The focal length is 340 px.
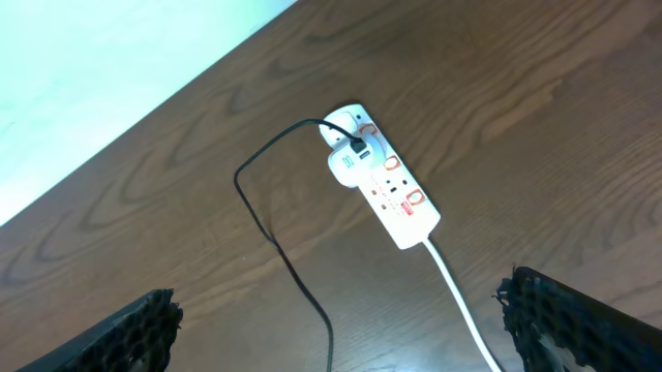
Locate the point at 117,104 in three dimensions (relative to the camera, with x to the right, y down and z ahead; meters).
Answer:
(-0.333, -0.126, 0.527)

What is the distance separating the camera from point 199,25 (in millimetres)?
481

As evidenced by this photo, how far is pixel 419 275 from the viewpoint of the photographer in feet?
1.401

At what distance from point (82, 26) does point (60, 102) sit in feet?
0.441

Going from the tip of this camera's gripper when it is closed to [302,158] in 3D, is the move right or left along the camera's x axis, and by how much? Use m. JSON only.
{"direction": "left", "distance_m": 0.037}

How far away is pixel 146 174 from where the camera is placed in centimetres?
55.9

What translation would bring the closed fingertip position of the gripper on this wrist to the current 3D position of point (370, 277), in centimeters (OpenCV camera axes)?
(5.7, 8.8, 34.8)

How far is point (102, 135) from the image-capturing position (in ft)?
1.862

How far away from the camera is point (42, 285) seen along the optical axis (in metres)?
0.582

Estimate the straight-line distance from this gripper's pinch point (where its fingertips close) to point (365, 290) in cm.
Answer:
36.6

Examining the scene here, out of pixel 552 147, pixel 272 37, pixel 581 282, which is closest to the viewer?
pixel 581 282

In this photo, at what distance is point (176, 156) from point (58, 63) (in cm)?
19.1

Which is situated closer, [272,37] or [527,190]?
[527,190]

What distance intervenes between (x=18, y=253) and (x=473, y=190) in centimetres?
78.0

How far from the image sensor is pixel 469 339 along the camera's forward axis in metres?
0.403

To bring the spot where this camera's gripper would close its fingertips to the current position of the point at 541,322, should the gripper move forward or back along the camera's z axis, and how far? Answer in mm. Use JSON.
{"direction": "back", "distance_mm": 22}

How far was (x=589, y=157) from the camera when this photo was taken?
0.395 m

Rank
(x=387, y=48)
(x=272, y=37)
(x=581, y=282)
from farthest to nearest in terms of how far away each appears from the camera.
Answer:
1. (x=272, y=37)
2. (x=387, y=48)
3. (x=581, y=282)

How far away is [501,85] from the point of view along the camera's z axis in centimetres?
43.2

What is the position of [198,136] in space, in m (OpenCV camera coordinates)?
(-0.210, -0.077, 0.543)

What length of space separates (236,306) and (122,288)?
0.208m

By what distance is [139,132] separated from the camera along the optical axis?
0.575 meters

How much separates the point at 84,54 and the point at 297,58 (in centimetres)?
28.3

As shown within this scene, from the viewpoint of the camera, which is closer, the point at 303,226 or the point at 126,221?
the point at 303,226

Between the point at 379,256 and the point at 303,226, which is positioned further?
the point at 303,226

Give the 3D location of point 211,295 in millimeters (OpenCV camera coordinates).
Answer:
(-173, 165, 498)

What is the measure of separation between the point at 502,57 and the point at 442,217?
0.738 feet
